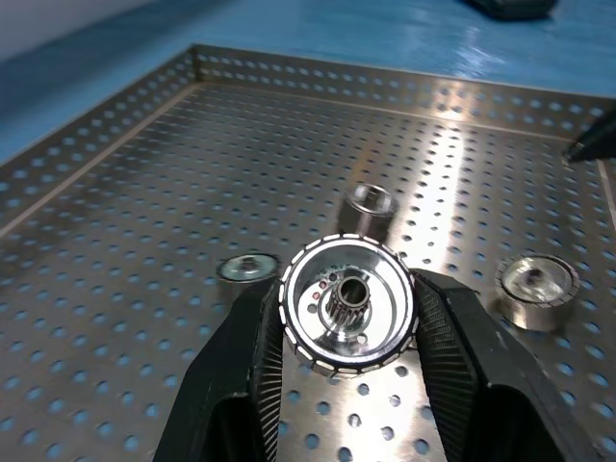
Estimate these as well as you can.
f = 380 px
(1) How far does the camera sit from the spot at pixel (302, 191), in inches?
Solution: Approx. 12 inches.
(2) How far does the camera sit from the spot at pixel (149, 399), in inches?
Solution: Approx. 8 inches.
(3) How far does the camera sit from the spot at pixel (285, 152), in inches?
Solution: Approx. 13 inches.
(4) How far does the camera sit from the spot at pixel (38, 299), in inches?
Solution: Approx. 9 inches.
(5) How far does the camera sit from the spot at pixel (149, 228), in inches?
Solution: Approx. 11 inches.
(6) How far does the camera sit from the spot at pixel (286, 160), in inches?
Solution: Approx. 13 inches.
